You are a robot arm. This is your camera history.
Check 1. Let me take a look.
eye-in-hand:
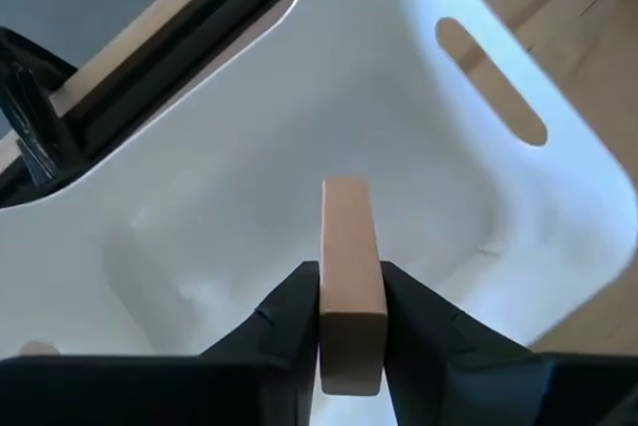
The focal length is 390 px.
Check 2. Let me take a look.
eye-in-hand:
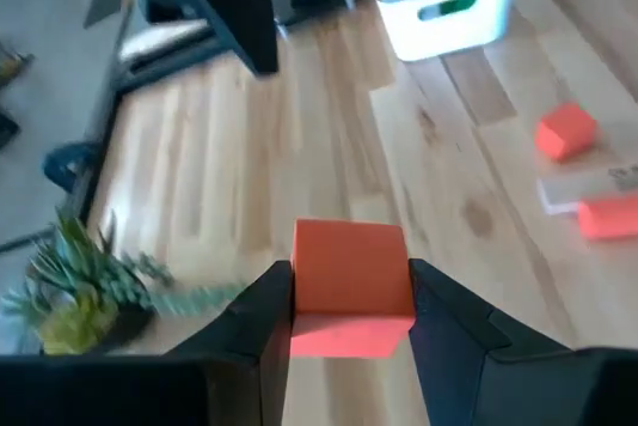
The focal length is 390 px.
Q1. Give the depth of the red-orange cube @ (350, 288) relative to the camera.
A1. 9.3 centimetres

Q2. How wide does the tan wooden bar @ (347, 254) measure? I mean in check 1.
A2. 1.4 centimetres

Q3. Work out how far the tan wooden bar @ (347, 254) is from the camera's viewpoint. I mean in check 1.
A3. 9.6 centimetres

